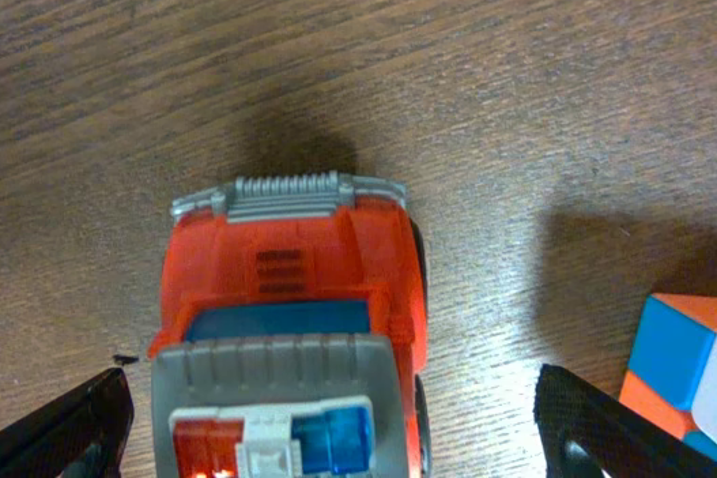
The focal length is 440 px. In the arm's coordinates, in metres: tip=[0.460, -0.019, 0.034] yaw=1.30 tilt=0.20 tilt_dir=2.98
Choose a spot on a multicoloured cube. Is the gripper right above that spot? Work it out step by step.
Multicoloured cube: pixel (693, 377)
Spot straight below the gripper: (324, 315)
Error right in the image ≈ 0.092 m
Error up in the image ≈ -0.005 m
Image right, in the arm's axes = (cos(yaw), sin(yaw)) = (cos(1.30), sin(1.30)) = (0.267, 0.964)
Image up, in the arm's axes = (-sin(yaw), cos(yaw)) = (-0.964, 0.267)
Move = error right · image right + error up · image up = 0.092 · (0.267, 0.964) + (-0.005) · (-0.964, 0.267) = (0.029, 0.087) m
Target = tip + move = (0.460, -0.019) + (0.029, 0.087) = (0.489, 0.068) m
Distance to move = √(0.029² + 0.087²) = 0.092 m
Lined up (within 0.02 m)? 0.092 ≥ 0.02, so no
